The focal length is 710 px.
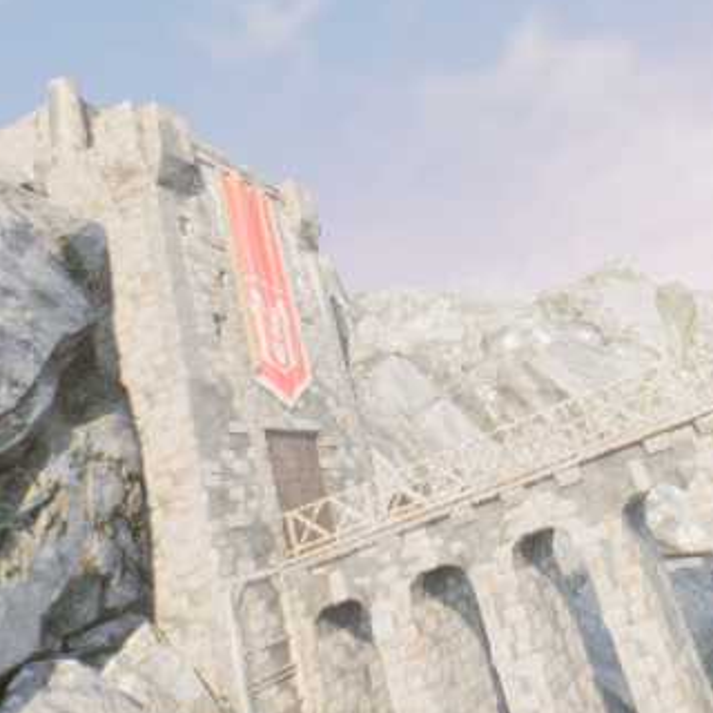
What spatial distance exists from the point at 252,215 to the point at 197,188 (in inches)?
103

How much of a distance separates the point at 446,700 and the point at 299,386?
10758 millimetres

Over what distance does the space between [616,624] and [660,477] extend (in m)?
3.52

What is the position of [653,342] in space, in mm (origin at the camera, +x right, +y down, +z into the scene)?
(15810, -691, 36028)

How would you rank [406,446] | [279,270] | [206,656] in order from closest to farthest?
[206,656] < [279,270] < [406,446]

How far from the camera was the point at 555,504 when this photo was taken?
1826cm

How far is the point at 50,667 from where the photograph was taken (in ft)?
53.5

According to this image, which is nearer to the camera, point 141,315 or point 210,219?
point 141,315

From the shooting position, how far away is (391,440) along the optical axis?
31.6 meters

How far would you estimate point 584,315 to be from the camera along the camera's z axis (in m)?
39.8

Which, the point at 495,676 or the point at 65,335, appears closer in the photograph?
the point at 65,335

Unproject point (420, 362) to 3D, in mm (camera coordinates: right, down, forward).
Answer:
(3457, 147, 37176)

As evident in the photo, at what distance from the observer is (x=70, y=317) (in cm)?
2023

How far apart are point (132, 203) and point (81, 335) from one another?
16.3 feet

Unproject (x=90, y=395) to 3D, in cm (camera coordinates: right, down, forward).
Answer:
(-689, 82, 2148)

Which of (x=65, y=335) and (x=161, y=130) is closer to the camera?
(x=65, y=335)

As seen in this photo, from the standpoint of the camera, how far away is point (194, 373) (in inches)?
861

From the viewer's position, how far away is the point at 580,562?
3040 centimetres

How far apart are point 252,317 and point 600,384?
1877 cm

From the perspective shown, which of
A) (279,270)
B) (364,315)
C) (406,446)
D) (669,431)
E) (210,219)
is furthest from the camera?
(364,315)

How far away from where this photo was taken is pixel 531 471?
1838 cm

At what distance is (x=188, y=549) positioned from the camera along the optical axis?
67.8 feet

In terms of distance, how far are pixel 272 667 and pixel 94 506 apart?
6181 millimetres
